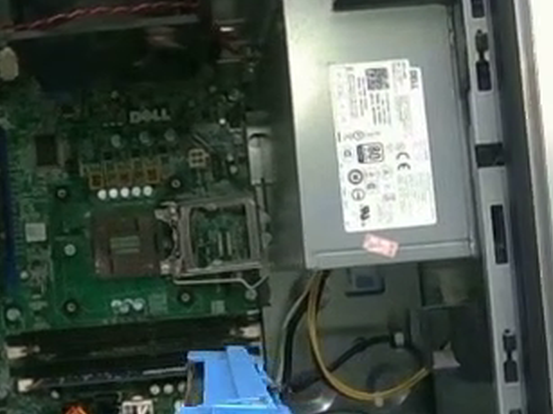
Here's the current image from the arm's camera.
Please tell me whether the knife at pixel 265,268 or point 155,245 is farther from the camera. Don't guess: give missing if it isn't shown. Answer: missing
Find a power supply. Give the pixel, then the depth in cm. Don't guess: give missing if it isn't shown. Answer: 375,161, 33.9 cm
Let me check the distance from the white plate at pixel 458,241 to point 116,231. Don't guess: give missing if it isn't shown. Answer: missing
